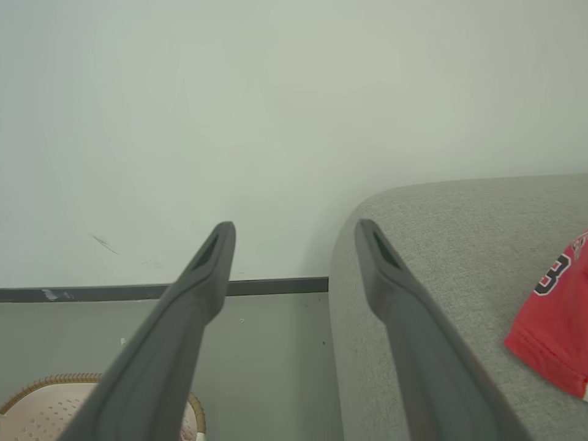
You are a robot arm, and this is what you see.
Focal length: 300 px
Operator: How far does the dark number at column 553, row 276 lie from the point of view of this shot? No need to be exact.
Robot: 0.19m
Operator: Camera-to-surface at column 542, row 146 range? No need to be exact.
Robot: 0.48m
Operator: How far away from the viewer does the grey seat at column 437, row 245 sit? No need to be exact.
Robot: 0.28m
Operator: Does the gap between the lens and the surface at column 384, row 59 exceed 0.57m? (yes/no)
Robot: no
